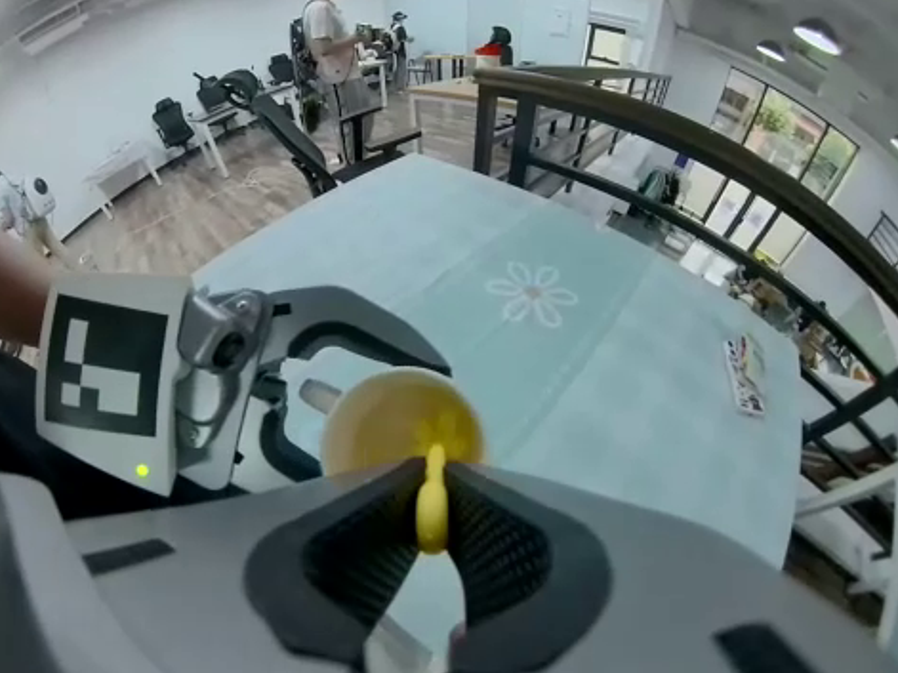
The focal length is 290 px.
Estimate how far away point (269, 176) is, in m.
2.639
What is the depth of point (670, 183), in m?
3.909
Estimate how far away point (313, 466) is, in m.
0.151
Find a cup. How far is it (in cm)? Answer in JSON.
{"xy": [389, 418], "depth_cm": 14.7}
